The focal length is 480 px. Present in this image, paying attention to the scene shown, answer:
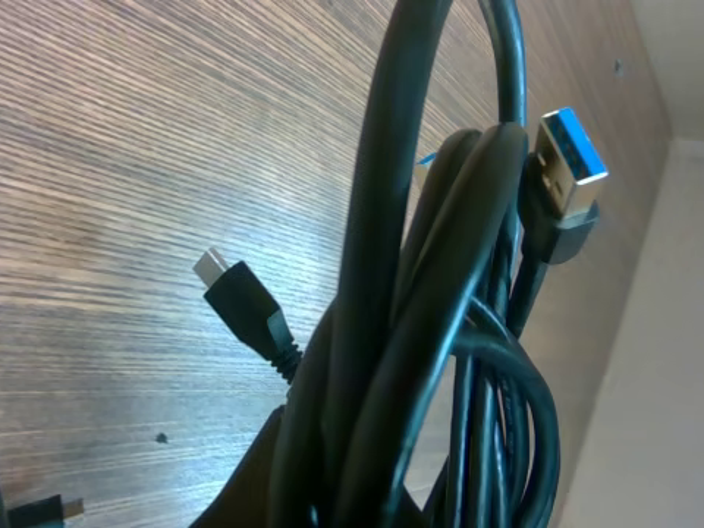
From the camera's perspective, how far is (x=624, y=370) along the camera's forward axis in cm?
77.9

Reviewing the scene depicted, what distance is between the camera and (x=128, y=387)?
18.6cm

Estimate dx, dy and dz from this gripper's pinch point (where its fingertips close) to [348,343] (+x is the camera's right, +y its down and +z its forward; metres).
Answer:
(0.007, -0.023, -0.029)

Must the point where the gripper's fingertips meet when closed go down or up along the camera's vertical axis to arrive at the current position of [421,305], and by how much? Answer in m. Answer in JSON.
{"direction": "up", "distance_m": 0.028}

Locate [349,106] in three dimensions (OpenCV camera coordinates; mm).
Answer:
(-2, -81, 246)

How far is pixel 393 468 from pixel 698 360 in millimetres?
841

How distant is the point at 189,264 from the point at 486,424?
13.2 centimetres

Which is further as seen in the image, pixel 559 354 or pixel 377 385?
pixel 559 354

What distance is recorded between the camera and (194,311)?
0.20 metres

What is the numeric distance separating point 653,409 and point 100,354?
0.82 meters

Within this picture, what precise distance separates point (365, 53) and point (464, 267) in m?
0.21

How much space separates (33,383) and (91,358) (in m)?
0.02

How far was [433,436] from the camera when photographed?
39.2cm

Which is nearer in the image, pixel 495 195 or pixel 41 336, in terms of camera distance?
pixel 495 195

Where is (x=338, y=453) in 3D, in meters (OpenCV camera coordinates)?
(-0.002, 0.026, 0.064)

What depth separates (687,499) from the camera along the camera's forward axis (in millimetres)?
706

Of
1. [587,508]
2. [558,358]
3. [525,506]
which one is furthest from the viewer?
[587,508]

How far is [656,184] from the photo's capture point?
0.77m

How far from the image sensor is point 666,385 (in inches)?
29.29

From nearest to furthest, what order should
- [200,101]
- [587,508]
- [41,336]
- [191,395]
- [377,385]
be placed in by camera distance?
1. [377,385]
2. [41,336]
3. [200,101]
4. [191,395]
5. [587,508]

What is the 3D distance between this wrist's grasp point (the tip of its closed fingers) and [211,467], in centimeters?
16.0

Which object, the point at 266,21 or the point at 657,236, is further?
the point at 657,236

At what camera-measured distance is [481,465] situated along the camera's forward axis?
120 mm

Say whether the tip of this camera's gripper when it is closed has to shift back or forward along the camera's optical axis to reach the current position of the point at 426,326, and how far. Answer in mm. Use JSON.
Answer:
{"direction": "back", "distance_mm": 30}

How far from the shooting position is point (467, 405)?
0.393ft

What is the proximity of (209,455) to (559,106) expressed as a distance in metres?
0.41

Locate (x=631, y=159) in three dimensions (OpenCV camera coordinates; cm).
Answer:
(36.0, -13.6, 63.6)
